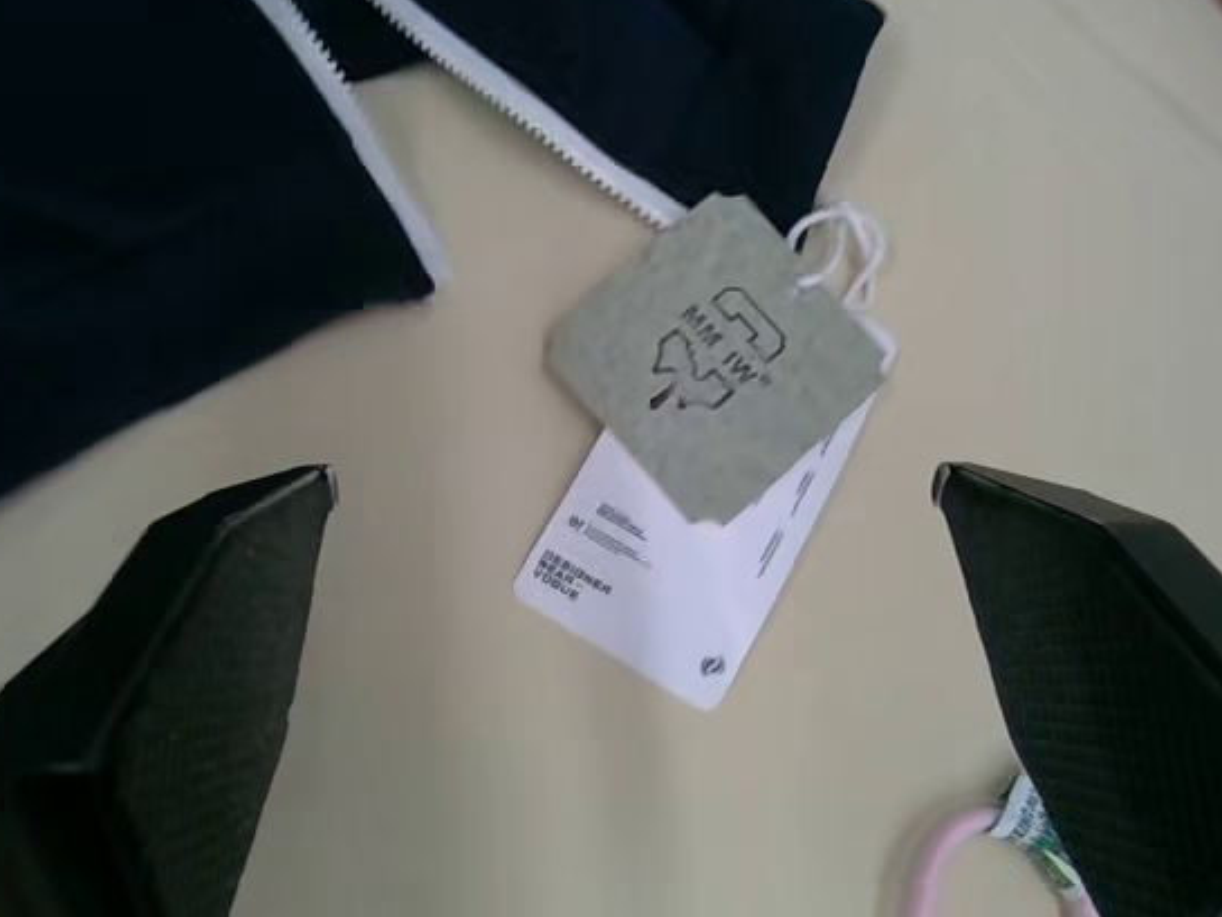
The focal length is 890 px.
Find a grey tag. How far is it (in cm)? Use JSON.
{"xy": [720, 371], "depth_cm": 23.1}
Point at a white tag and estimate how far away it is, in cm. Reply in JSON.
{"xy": [664, 590], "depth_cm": 21.3}
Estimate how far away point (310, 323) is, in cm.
22.7
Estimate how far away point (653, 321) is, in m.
0.235
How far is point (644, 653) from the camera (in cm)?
20.8
